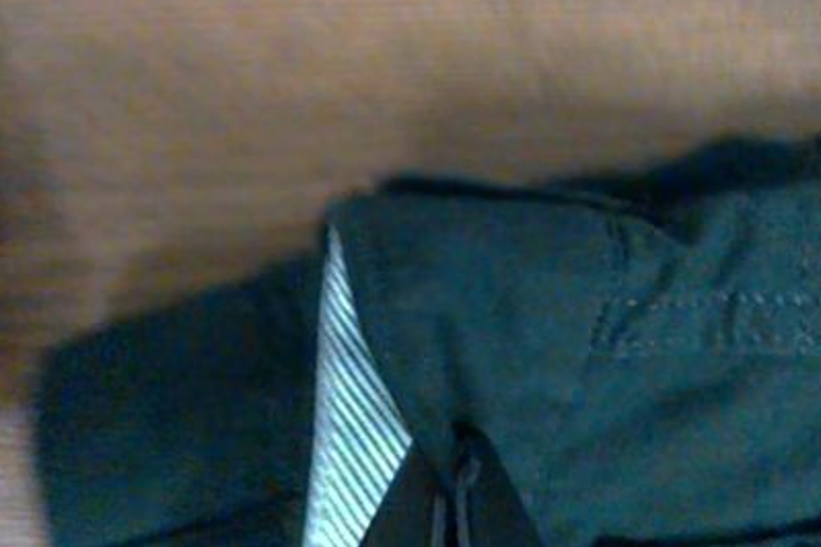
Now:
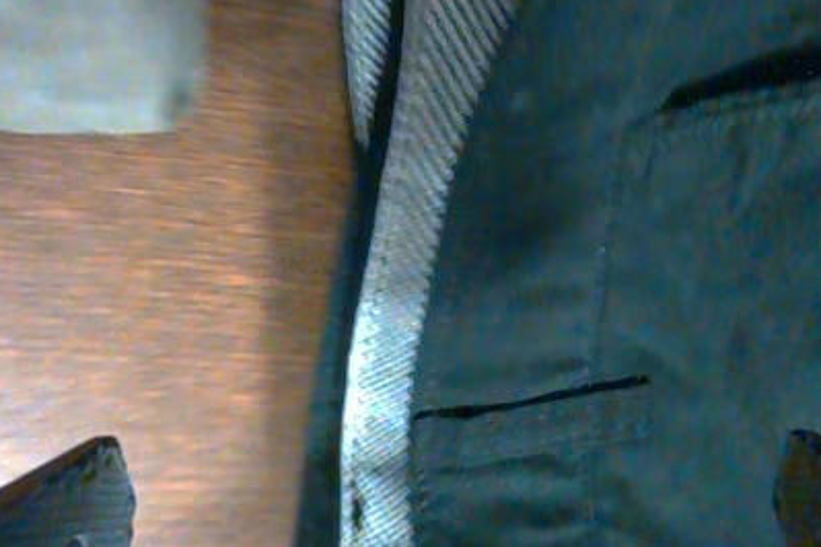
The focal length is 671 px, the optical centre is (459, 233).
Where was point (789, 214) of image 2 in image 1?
[640, 410]
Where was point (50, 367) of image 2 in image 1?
out of view
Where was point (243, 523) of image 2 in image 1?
out of view
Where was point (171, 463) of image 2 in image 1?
out of view
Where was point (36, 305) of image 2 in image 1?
out of view
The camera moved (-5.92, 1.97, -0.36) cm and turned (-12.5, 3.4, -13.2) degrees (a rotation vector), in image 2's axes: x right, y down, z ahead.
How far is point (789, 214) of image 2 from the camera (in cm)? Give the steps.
Match in image 1: (640, 410)
Lens distortion: small
Corrected for the turn = (640, 410) rotated by (12.5, -3.4, 13.2) degrees = (566, 290)
Parallax in x = 566 - 789 = -223 px
Pixels from centre = 566 - 459 = 107 px
Depth = (focal length · move right - pixels from centre · move ahead) / parallax = (671 · (-5.92) - 107 · (-0.36)) / (-223) = (-3972.32 - (-38.52)) / (-223) = -3933.8 / (-223) = 17.6 cm
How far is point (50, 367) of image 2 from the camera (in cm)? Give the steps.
Match in image 1: out of view, so can't triangulate
Estimated depth ≈ 14.2 cm
